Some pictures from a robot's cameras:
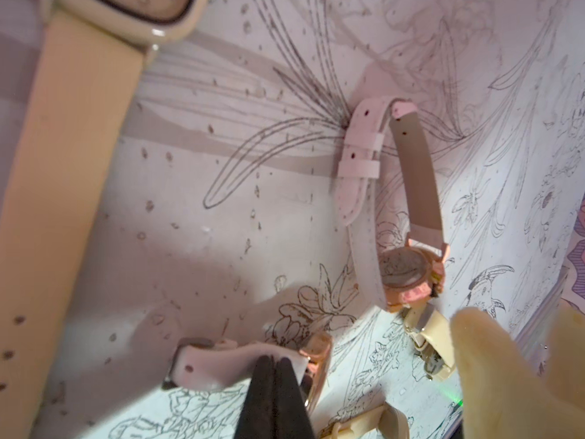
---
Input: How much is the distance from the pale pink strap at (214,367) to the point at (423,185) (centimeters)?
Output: 9.9
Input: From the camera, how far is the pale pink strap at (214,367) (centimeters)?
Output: 8.8
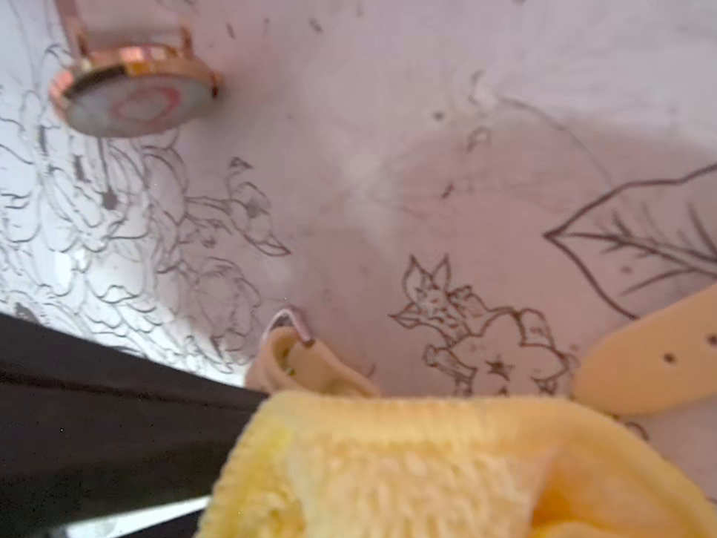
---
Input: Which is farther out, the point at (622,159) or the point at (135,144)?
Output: point at (135,144)
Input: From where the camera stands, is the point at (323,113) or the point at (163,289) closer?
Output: point at (323,113)
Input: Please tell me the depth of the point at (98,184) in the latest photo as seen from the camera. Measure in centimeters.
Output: 16.5
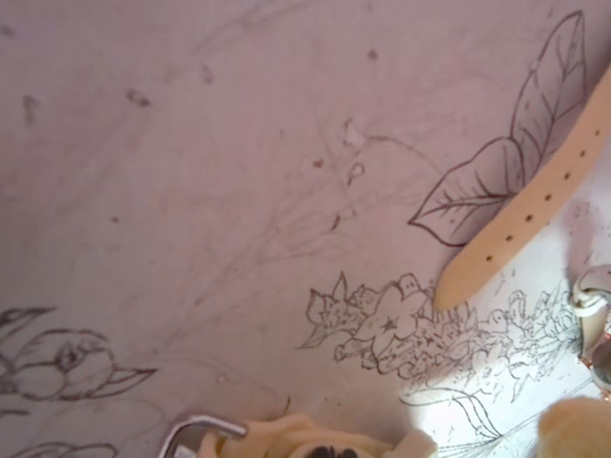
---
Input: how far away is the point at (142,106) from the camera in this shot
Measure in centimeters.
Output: 6.2
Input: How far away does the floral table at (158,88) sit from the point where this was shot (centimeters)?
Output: 6.2
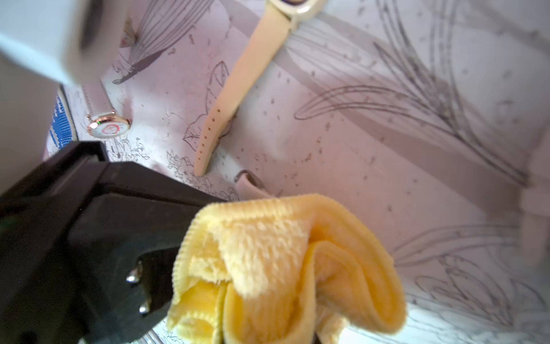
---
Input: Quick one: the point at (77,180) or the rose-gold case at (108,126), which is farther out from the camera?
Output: rose-gold case at (108,126)
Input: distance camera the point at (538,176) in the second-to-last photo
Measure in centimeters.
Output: 9.6
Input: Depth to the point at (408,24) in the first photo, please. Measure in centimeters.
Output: 11.3
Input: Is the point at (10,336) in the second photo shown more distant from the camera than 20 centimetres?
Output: no
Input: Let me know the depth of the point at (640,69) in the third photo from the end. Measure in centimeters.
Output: 7.4
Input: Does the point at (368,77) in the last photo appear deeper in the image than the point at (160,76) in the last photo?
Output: no
